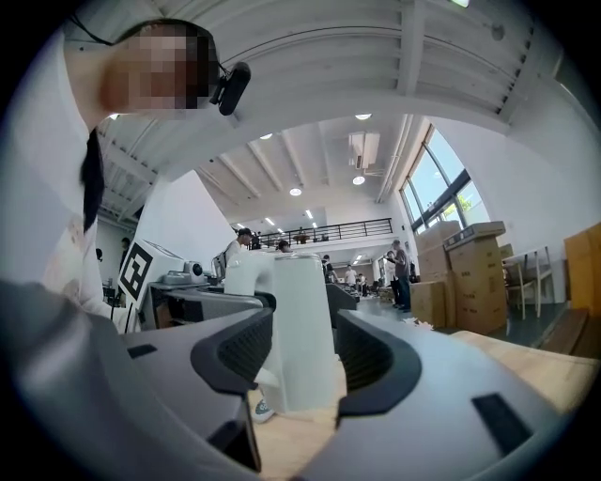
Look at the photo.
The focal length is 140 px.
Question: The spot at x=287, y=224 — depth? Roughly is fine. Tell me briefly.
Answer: The camera is 27 ft from the spot at x=287, y=224.

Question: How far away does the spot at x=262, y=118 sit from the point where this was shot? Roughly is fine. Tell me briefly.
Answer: Looks like 4 ft.

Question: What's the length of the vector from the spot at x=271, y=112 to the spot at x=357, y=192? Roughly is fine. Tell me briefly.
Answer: It comes to 22 ft.

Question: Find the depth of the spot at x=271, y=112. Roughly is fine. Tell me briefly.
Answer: That's 4 ft.

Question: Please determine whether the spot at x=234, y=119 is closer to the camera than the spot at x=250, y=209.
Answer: Yes

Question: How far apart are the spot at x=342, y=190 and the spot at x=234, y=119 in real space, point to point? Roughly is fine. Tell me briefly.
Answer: Just about 22 ft.

